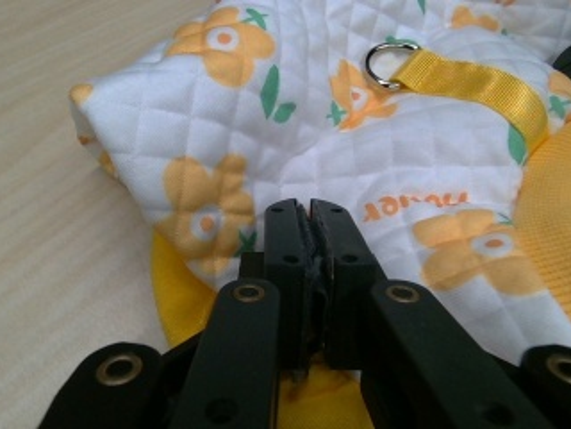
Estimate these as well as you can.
Give me the depth of the yellow strap at (479, 84). I need it in metres. No need to be exact. Number only.
0.11
Depth reading at point (343, 124)? I need it in metres. No need to be exact. Number only.
0.12
If I'm looking through this camera, how far away is point (159, 120)? I need it in metres. No need to be exact. Number only.
0.08
